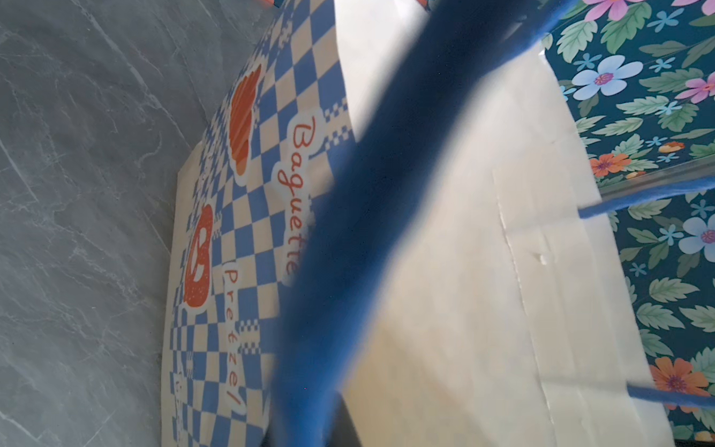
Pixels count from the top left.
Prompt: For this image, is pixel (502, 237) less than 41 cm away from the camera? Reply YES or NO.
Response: YES.

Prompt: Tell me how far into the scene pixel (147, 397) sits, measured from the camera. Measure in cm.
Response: Around 27.9 cm.

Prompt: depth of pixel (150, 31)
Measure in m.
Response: That's 0.351 m.

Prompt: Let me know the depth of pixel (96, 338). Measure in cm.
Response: Approximately 26.6 cm.

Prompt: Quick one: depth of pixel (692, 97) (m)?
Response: Maybe 0.642 m.

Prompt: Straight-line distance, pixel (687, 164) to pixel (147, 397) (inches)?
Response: I get 40.3 in.

